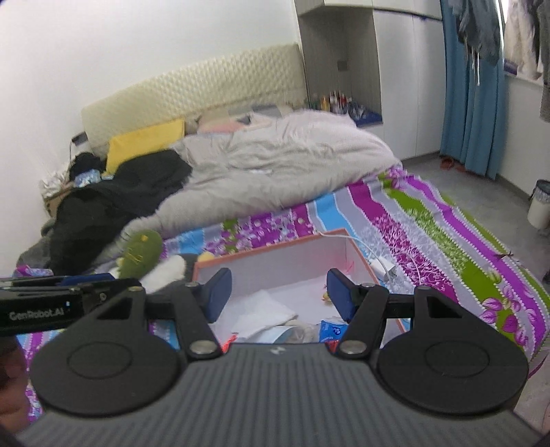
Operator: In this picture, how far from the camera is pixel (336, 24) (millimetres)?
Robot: It's 1620 mm away.
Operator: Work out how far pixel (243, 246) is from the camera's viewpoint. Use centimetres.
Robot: Close to 64.8 cm.
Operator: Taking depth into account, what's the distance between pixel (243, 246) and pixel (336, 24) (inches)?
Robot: They're about 77.1 in apart.
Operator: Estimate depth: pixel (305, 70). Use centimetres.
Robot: Pixel (305, 70) sits about 180.0 cm away.
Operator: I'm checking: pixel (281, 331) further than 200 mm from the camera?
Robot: Yes.
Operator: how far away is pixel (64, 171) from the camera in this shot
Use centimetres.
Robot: I'd say 147.1 cm.
